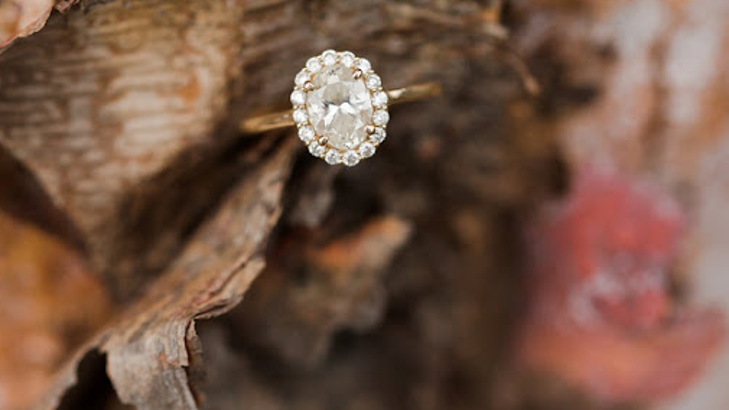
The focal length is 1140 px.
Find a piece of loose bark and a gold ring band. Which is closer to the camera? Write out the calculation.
Piece of loose bark: at (321, 290), depth ≈ 12.8 cm
Gold ring band: at (289, 121), depth ≈ 10.8 cm
Comparison: 10.8 < 12.8
Answer: gold ring band
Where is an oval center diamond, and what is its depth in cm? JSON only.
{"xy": [339, 107], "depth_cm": 10.5}
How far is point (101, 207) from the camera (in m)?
0.116
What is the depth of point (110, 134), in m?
0.112
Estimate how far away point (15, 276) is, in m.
0.126
